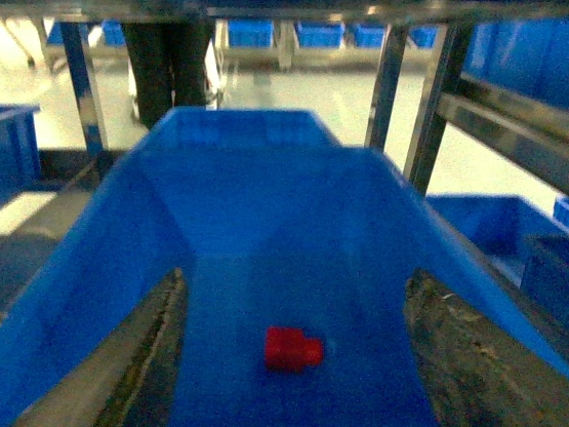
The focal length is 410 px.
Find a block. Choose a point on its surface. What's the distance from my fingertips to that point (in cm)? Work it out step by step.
Where the fingertips would meet: at (294, 284), depth ≈ 10.1 cm
Block: at (292, 349), depth ≈ 41.0 cm
Ahead = object depth - fingertip depth = 41.0 - 10.1 = 30.9 cm
Right of the fingertips ≈ 2.5 cm
Down from the fingertips ≈ 13.5 cm
Distance = sqrt(ahead^2 + right^2 + down^2) = sqrt(30.9^2 + 2.5^2 + 13.5^2) = 33.8 cm
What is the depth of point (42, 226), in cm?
66.5
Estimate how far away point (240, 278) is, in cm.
55.1
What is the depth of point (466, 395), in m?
0.078
